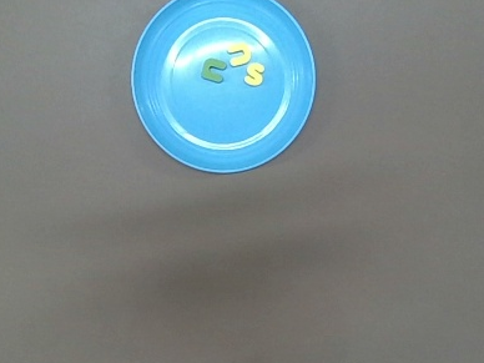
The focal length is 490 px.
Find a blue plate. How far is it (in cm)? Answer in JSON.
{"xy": [222, 77], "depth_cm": 53.2}
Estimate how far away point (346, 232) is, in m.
0.581
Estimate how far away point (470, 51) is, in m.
0.542
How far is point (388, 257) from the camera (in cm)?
58.9
